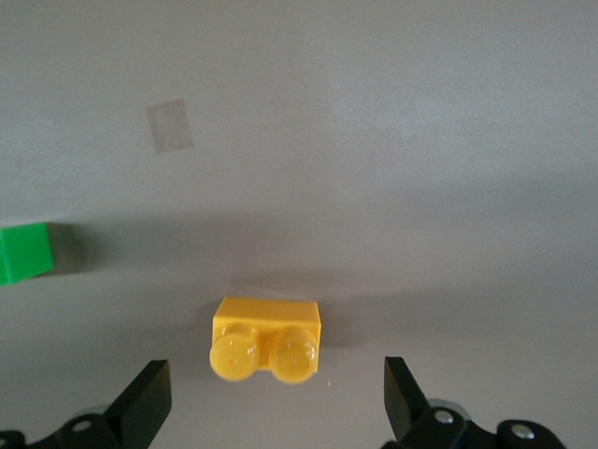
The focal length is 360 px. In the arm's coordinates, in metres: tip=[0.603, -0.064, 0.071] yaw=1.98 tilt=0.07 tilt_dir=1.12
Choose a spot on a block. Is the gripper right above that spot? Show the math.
Block: pixel (258, 334)
Spot straight below the gripper: (280, 326)
Error right in the picture: about -0.012 m
Error up in the picture: about -0.003 m
Picture right, in the arm's axes = (cos(yaw), sin(yaw)) = (cos(1.98), sin(1.98)) = (-0.398, 0.917)
Picture up, in the arm's axes = (-sin(yaw), cos(yaw)) = (-0.917, -0.398)
Move = error right * picture right + error up * picture up = -0.012 * (-0.398, 0.917) + (-0.003) * (-0.917, -0.398) = (0.008, -0.010) m
Target = tip + move = (0.603, -0.064) + (0.008, -0.010) = (0.611, -0.074) m
Length of the move = sqrt(0.008^2 + (-0.010)^2) = 0.013 m
Lined up (within 0.02 m)? 0.013 < 0.02, so yes
